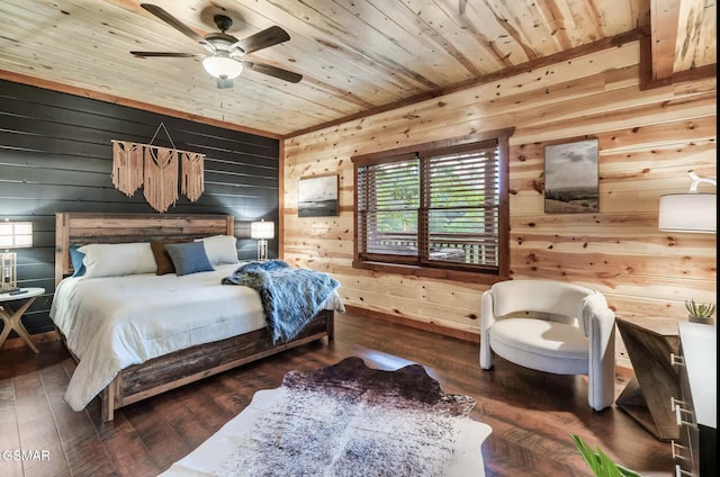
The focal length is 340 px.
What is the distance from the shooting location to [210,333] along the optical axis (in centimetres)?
258

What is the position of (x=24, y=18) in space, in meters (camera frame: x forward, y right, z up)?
(2.48, -2.42, 1.59)

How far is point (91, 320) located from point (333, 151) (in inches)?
136

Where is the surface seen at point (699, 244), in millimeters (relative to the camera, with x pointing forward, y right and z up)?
(2400, 2373, -43)

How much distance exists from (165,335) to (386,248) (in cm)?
270

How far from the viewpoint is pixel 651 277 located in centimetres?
257

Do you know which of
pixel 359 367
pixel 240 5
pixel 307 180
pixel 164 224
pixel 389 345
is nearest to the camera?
pixel 240 5

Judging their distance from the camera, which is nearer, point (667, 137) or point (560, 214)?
point (667, 137)

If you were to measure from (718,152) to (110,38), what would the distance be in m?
3.64

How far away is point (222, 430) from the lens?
6.63 ft

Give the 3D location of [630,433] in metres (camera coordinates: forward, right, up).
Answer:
(2.00, 1.58, -1.14)

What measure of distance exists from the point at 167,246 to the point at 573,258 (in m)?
4.03

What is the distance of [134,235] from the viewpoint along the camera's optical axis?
160 inches

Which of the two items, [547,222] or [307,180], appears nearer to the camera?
[547,222]

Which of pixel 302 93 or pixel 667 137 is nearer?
pixel 667 137

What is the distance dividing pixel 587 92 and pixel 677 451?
2.57 m

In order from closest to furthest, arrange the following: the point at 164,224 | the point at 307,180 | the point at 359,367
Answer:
the point at 359,367 → the point at 164,224 → the point at 307,180

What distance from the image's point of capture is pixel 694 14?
185cm

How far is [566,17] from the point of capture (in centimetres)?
246

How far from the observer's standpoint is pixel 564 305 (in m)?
2.75

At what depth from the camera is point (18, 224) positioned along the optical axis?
10.0 ft

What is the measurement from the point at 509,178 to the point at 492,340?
153 cm

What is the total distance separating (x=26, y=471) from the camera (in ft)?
5.55
